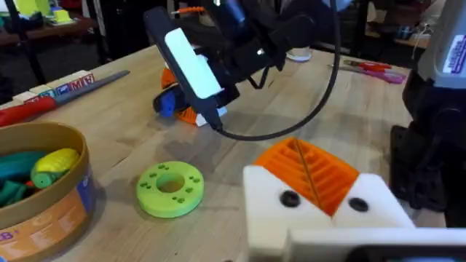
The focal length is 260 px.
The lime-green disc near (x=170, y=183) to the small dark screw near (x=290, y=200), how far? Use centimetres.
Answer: About 28.8 centimetres
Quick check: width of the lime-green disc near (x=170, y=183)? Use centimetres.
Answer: About 8.7 centimetres
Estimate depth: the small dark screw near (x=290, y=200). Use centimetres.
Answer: About 11.1 centimetres
